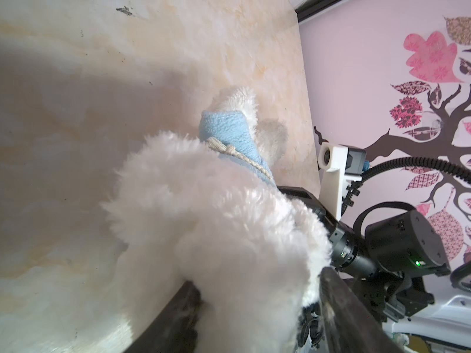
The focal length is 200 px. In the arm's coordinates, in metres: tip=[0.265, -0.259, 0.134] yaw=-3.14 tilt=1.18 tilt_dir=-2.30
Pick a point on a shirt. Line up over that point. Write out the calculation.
Shirt: at (230, 137)
Spot straight below the gripper: (126, 262)
Offset right in the image ≈ 0.014 m
Offset up in the image ≈ 0.084 m
Image right, in the arm's axes = (cos(yaw), sin(yaw)) = (cos(-3.14), sin(-3.14)) = (-1.000, -0.002)
Image up, in the arm's axes = (-sin(yaw), cos(yaw)) = (0.002, -1.000)
Move = offset right * image right + offset up * image up = 0.014 * (-1.000, -0.002) + 0.084 * (0.002, -1.000) = (-0.014, -0.084) m
New position = tip + move = (0.265, -0.259) + (-0.014, -0.084) = (0.251, -0.343) m
Distance to move = sqrt((-0.014)^2 + (-0.084)^2) = 0.085 m
Lined up already (within 0.02 m)? 0.085 >= 0.02, so no
